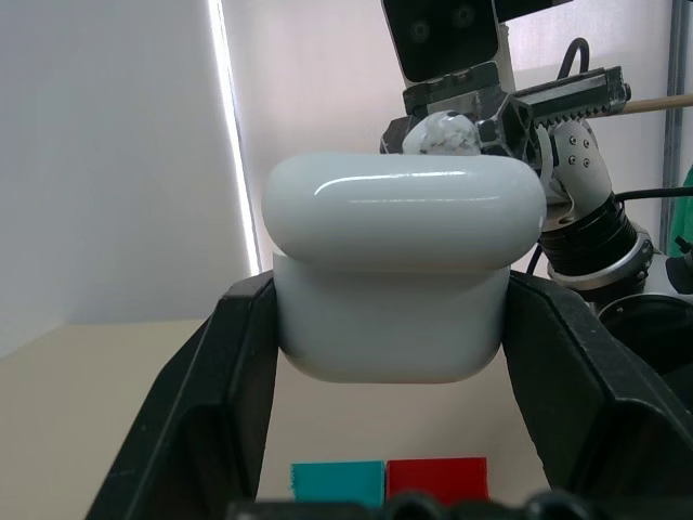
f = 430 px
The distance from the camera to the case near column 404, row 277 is 3.3in.
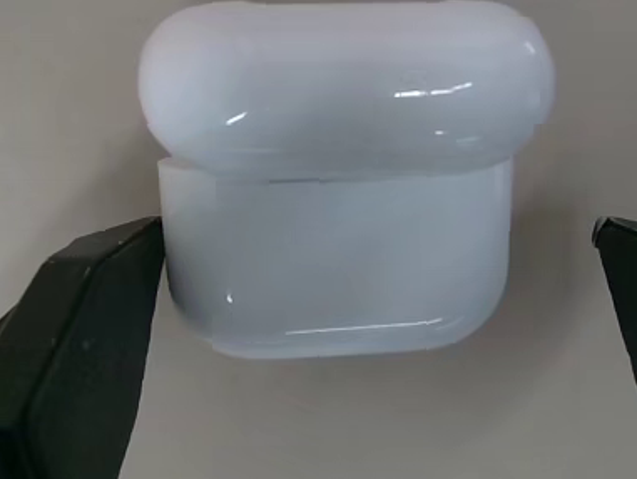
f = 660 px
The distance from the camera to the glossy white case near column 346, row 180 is 3.2in.
